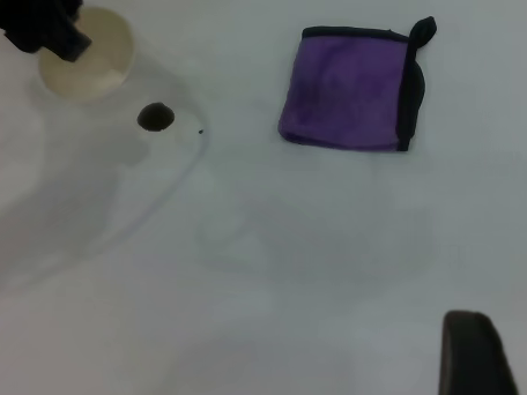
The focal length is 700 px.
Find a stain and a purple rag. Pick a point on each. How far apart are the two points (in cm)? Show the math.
Stain: pixel (156, 116), depth ≈ 60.5 cm
Purple rag: pixel (356, 89), depth ≈ 59.4 cm
Difference across the image ≈ 17.3 cm
Depth difference = 60.5 - 59.4 = 1.1 cm
Straight-line distance = √(difference across the image² + depth difference²) = √(17.3² + 1.1²) = 17.3 cm
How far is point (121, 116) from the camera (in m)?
0.608
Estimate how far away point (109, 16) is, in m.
0.616
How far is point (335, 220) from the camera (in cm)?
53.8
